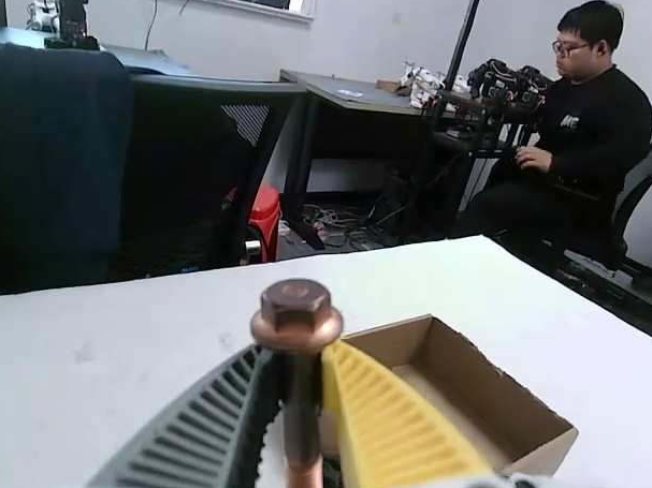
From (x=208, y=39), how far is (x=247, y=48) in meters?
0.190

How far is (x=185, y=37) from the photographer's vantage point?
7.360 ft

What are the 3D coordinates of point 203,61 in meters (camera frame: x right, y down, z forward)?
(-0.582, -0.867, 2.318)

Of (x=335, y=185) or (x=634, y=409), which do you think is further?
(x=335, y=185)

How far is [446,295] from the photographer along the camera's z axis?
0.682 metres

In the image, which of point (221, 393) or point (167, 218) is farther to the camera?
point (167, 218)

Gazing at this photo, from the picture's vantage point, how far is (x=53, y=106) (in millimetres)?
521

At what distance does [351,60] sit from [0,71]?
2.376 m

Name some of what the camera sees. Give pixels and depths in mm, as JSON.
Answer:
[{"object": "copper-coloured bolt", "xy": [295, 310], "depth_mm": 109}]

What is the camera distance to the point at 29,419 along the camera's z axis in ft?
1.074

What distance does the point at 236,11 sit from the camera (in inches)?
90.30

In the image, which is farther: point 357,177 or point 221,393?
point 357,177

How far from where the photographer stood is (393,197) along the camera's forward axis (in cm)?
247.0

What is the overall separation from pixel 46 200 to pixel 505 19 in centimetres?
287.8

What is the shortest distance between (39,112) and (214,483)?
0.555m

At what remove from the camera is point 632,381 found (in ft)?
1.903

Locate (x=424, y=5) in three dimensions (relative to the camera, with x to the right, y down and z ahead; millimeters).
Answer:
(556, -1342, 2757)

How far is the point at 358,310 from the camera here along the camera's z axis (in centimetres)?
60.9
